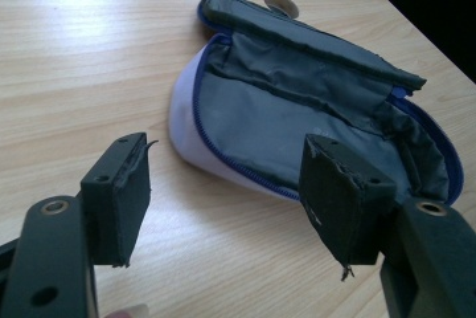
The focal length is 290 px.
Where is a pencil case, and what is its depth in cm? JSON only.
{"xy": [278, 82], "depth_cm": 25.4}
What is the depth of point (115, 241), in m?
0.079
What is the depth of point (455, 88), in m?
0.390
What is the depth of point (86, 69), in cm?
21.2
